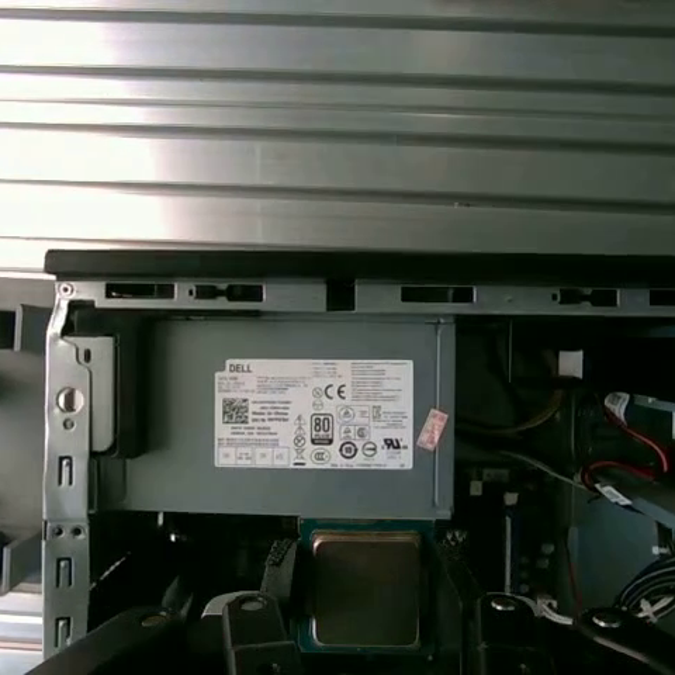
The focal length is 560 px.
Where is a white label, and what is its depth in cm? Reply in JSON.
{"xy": [288, 414], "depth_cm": 21.8}
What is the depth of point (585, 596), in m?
0.367
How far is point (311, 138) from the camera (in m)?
0.378
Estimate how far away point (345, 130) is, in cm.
37.7
